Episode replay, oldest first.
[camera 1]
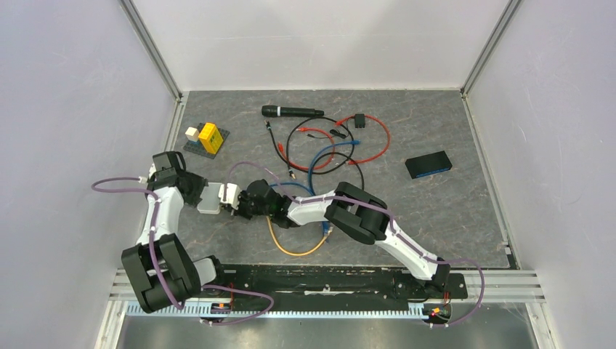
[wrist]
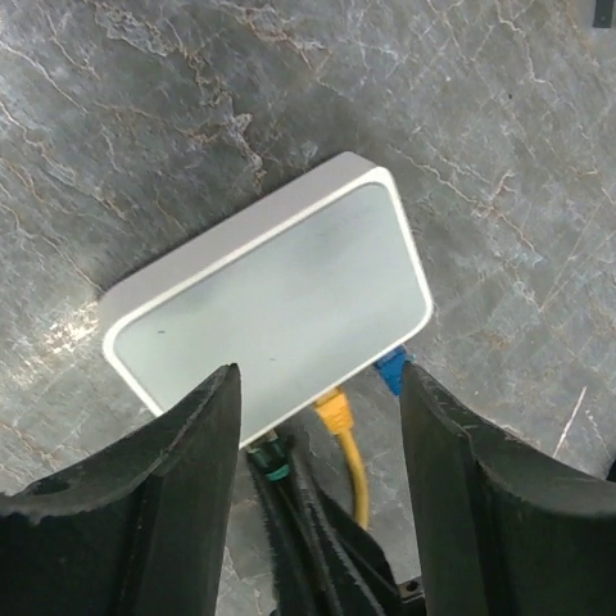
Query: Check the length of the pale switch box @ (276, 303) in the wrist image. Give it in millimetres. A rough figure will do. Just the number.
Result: 102
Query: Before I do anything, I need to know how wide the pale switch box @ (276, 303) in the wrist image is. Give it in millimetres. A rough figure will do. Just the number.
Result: 71
